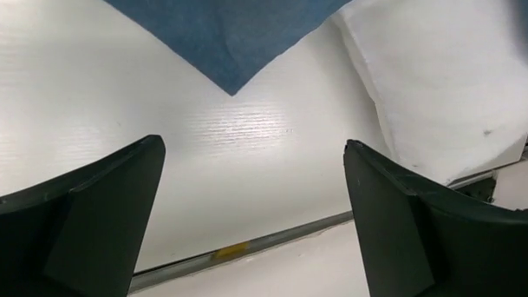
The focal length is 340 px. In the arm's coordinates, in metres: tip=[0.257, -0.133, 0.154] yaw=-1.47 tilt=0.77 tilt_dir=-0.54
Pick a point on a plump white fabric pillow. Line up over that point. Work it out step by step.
Plump white fabric pillow: pixel (437, 47)
Going straight down, the gripper lands at: (167, 83)
Error right in the image: about 0.151 m
Error up in the image: about 0.033 m
Image right, in the arm's axes = (cos(yaw), sin(yaw)) = (cos(-1.47), sin(-1.47)) = (0.101, -0.995)
Image up, in the arm's axes = (-sin(yaw), cos(yaw)) = (0.995, 0.101)
Move = error right * image right + error up * image up = 0.151 * (0.101, -0.995) + 0.033 * (0.995, 0.101) = (0.048, -0.147) m
New position = tip + move = (0.257, -0.133) + (0.048, -0.147) = (0.305, -0.280) m
Distance to move = sqrt(0.048^2 + (-0.147)^2) = 0.155 m
Lined up to begin with (within 0.02 m)? 0.155 >= 0.02, so no
